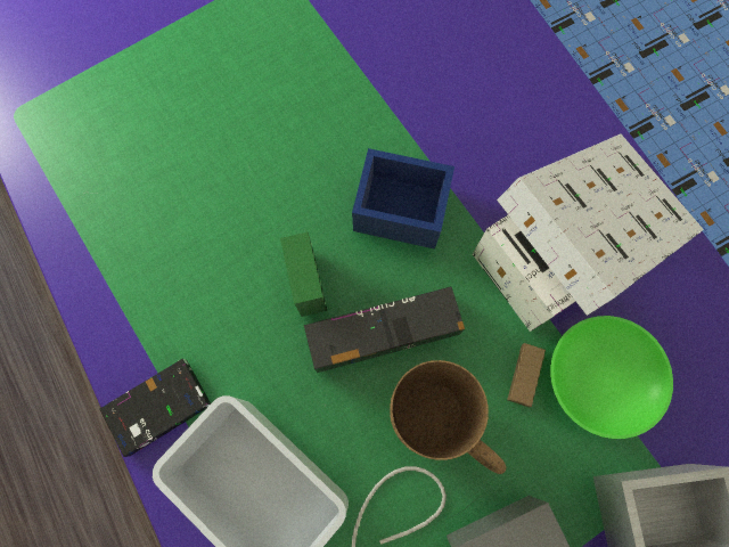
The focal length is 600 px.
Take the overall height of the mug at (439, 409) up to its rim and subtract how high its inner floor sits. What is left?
0.095 m

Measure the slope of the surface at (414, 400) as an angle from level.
0°

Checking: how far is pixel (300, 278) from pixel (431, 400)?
0.170 m

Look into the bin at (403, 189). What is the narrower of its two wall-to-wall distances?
0.055 m

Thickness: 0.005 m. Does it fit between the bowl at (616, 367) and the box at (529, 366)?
yes

